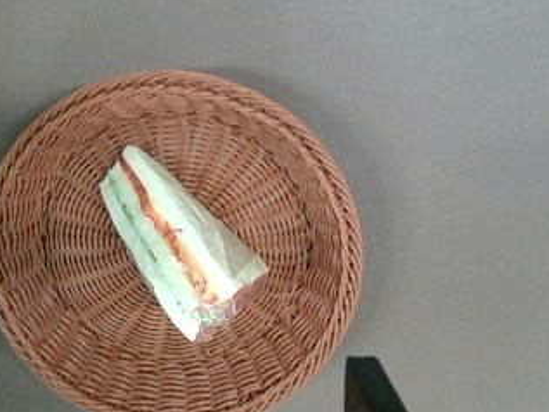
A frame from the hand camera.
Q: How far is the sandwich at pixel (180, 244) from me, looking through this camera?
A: 46.2cm or so.
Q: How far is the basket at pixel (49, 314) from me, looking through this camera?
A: 55.3cm or so.
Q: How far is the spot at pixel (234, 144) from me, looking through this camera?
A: 52.7cm or so.
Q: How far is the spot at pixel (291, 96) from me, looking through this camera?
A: 53.4cm or so.
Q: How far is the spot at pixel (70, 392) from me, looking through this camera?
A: 54.2cm or so.
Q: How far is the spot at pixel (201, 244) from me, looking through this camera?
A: 45.7cm or so.
